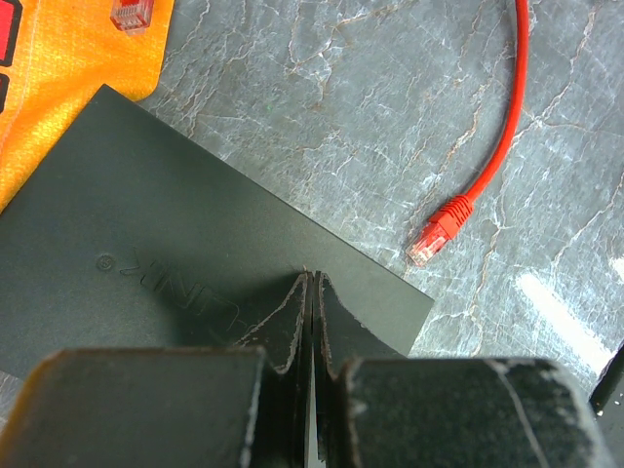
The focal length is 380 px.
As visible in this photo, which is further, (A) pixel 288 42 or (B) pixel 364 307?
(A) pixel 288 42

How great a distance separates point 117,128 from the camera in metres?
0.137

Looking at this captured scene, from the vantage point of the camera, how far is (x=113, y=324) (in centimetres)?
13.4

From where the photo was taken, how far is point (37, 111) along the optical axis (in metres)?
0.134

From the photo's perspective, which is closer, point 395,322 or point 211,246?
point 211,246

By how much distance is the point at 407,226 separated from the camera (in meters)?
0.197

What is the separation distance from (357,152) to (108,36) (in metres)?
0.118

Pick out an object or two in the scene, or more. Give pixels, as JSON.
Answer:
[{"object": "clear plug", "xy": [132, 12]}]

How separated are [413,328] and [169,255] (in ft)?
0.346

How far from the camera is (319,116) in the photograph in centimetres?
18.6

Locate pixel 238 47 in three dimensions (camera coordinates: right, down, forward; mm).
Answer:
(-37, -87, 176)

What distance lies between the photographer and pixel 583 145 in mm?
235

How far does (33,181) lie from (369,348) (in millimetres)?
125

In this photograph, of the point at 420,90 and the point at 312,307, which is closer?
the point at 312,307

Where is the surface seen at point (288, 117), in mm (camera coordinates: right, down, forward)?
(-14, -56, 182)

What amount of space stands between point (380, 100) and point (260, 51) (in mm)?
64

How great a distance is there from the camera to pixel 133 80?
157 millimetres

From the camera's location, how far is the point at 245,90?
6.94 inches
